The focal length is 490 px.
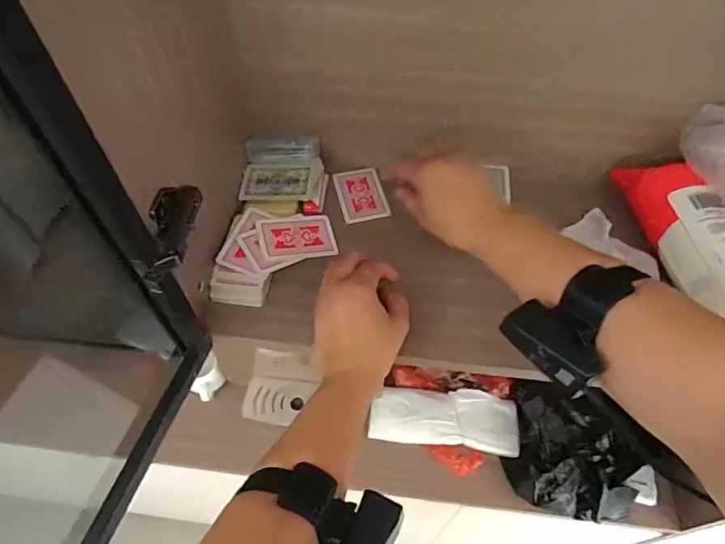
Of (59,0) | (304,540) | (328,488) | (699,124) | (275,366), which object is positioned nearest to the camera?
(304,540)

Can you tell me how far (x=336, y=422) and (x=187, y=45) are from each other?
1.321ft

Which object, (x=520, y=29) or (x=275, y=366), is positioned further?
(x=275, y=366)

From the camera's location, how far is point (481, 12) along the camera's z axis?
0.549 m

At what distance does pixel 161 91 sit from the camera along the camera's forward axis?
1.601ft

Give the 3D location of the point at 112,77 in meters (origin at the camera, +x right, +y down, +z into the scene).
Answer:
(-0.229, -0.178, 0.446)

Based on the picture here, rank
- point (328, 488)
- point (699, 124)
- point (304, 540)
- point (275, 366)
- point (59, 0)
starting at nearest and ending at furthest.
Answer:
1. point (304, 540)
2. point (328, 488)
3. point (59, 0)
4. point (699, 124)
5. point (275, 366)

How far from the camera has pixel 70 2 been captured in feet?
1.328

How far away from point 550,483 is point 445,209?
59.7 centimetres

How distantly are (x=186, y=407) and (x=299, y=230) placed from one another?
0.531 metres

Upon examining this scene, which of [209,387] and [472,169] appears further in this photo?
[209,387]

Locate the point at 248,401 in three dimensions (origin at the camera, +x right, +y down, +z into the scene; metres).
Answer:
(-0.208, 0.237, 0.893)

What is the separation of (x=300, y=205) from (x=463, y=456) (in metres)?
0.579

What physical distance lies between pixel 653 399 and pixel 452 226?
0.208 metres

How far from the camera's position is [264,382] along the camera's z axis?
88.8 cm

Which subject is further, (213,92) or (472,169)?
(213,92)

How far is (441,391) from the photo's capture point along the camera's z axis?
952mm

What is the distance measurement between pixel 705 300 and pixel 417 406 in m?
0.579

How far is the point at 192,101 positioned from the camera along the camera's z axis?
0.516 m

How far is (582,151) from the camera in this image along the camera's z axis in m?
0.582

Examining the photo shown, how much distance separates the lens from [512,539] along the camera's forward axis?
1.384m

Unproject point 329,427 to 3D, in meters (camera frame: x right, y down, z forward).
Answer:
(-0.025, 0.119, 0.372)

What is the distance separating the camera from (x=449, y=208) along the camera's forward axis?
17.66 inches
